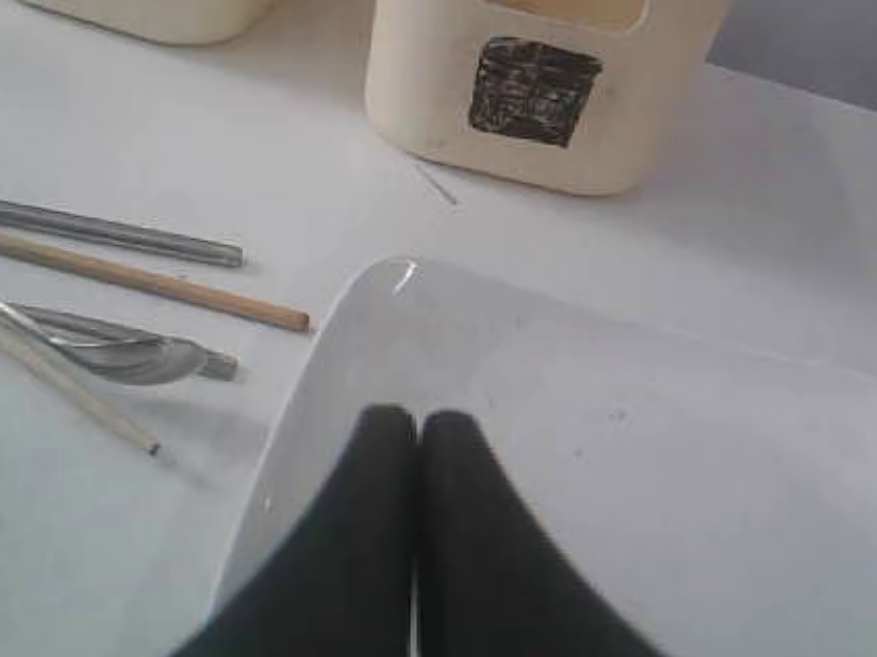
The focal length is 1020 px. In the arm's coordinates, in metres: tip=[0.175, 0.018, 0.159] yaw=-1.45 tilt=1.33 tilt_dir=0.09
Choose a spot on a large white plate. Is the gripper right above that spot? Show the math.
Large white plate: pixel (755, 519)
Where the gripper would land: below the image
Gap right in the image: about 0.149 m
Gap up in the image: about 0.155 m
Image right, in the arm's axes = (cos(yaw), sin(yaw)) = (cos(-1.45), sin(-1.45)) = (0.121, -0.993)
Image up, in the arm's axes = (-sin(yaw), cos(yaw)) = (0.993, 0.121)
Move = gap right * image right + gap up * image up = 0.149 * (0.121, -0.993) + 0.155 * (0.993, 0.121) = (0.172, -0.129) m
Goal = tip + move = (0.175, 0.018) + (0.172, -0.129) = (0.347, -0.111) m
Length of the move = sqrt(0.172^2 + (-0.129)^2) = 0.215 m
Lined up (within 0.02 m)? 0.215 >= 0.02, so no
